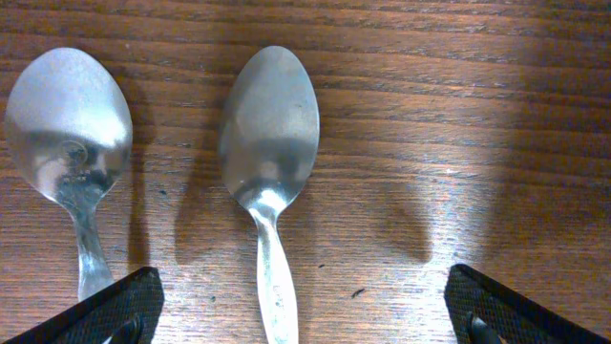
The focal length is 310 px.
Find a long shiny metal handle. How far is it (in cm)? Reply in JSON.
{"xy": [274, 281], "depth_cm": 9.4}
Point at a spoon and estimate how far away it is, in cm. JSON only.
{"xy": [67, 118], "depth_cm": 7.9}
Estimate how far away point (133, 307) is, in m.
0.080
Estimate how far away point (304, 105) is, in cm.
8.5
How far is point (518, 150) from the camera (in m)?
0.093
